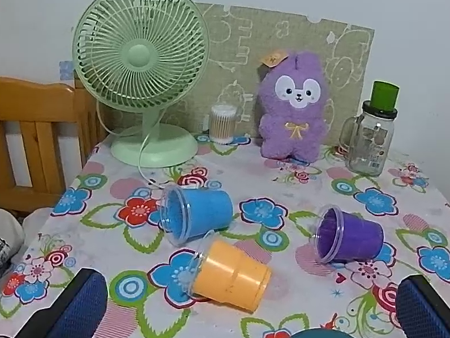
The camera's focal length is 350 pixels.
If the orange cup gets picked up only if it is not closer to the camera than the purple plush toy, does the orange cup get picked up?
No
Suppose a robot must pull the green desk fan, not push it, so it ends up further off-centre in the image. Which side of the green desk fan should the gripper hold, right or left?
Left
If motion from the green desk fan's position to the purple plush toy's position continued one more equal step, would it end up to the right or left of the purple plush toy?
Right
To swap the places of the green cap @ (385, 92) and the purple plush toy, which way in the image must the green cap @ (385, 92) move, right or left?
Left
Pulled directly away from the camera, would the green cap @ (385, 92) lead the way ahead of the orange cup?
Yes
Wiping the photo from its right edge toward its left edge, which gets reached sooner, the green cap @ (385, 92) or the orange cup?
The green cap
